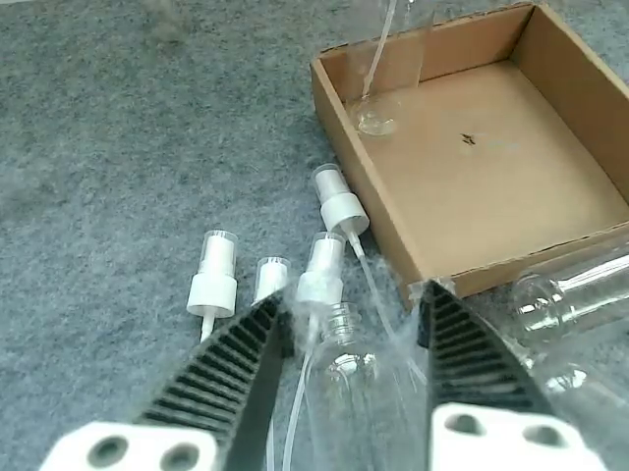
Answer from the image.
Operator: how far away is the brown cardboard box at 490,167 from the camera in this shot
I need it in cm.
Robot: About 26.4 centimeters
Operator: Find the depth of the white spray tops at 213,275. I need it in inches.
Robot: About 8.4 inches
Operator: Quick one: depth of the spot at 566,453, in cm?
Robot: About 7.0 centimeters
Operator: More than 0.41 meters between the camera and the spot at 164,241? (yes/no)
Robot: No
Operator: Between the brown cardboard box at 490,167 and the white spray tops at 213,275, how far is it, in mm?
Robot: About 172 millimeters
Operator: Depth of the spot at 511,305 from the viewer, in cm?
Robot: About 22.4 centimeters
